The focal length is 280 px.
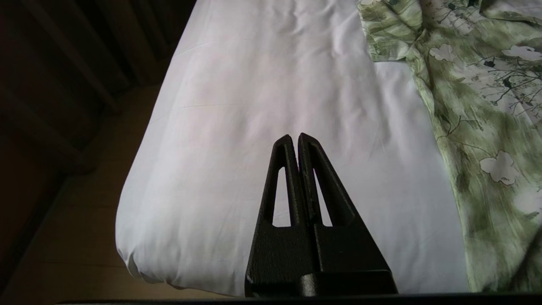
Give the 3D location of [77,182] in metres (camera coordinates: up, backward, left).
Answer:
(-0.096, -1.064, 0.751)

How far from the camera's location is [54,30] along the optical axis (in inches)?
35.42

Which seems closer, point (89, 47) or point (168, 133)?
point (168, 133)

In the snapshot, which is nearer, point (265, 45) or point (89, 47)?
point (265, 45)

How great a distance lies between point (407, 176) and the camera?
30.7 cm

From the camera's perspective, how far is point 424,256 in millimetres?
263

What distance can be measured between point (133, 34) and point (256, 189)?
1.304 meters

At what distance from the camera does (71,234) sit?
3.072 feet

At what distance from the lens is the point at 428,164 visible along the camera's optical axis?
316 millimetres

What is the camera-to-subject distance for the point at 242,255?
0.853 feet

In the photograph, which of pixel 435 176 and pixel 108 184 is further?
pixel 108 184

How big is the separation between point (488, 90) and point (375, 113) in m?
0.169

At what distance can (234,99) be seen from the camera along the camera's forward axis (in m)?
0.376

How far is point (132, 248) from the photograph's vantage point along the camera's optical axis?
26.7 centimetres

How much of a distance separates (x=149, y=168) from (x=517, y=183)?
1.335 ft

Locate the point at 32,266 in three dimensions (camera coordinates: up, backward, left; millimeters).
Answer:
(-347, -876, 759)

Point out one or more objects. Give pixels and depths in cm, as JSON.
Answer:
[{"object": "shirt", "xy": [478, 85], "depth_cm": 39.0}]

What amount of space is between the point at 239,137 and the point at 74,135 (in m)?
0.997
